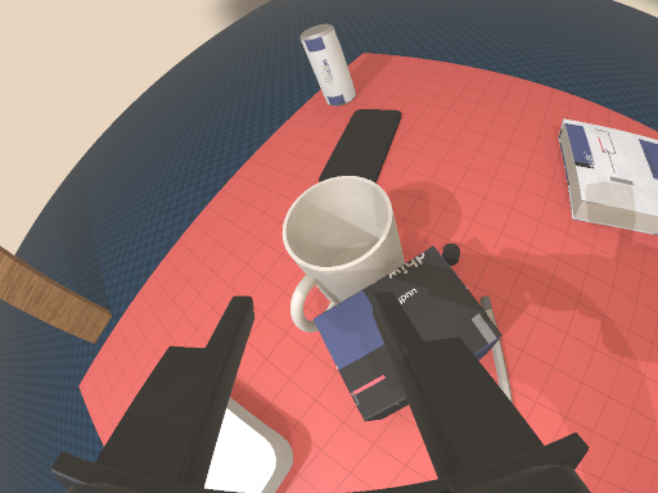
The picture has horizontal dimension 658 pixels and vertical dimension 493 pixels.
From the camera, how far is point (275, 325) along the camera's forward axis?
0.315 m

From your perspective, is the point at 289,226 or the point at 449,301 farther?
the point at 289,226

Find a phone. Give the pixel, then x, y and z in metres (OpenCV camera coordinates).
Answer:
[363, 145], at (0.045, -0.135, 0.399)

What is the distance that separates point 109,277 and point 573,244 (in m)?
2.023

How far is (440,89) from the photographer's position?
430 millimetres

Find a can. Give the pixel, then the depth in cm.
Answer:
(329, 64), 40.9 cm

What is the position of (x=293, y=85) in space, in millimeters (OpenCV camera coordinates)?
(-240, -1095, 1910)

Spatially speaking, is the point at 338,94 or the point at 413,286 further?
the point at 338,94

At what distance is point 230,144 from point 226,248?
1.566 m

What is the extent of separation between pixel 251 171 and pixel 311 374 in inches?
12.47

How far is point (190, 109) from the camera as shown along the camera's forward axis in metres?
2.318

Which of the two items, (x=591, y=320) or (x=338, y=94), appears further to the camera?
(x=338, y=94)

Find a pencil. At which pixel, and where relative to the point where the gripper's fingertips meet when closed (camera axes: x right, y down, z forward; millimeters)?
[497, 352], offset (149, 64, 94)

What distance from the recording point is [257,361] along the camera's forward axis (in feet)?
0.982

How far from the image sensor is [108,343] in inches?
14.99

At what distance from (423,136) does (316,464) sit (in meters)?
0.399

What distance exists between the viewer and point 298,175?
420 millimetres

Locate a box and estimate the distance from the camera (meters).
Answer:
[428, 310], 0.198 meters

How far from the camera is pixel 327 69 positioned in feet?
1.367

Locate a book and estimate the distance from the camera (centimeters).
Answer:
[611,176], 23.3 centimeters

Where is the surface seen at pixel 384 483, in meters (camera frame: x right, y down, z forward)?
(0.047, 0.199, 0.205)

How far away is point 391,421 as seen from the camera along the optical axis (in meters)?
0.233

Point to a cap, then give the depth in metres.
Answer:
(451, 253), 0.279 metres
